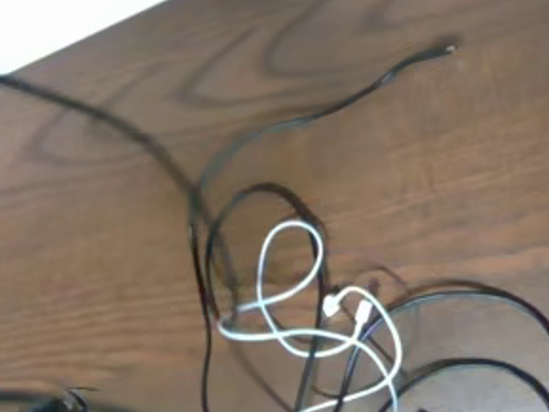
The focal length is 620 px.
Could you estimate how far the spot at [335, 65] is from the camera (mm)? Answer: roughly 550 mm
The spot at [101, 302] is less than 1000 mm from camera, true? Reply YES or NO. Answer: YES
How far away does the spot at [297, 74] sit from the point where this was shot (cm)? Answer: roughly 56.8 cm
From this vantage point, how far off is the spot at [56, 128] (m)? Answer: roughly 0.702 m
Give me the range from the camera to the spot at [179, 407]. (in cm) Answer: roughly 58.3 cm
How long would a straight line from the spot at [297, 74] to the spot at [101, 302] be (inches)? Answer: roughly 11.7 in
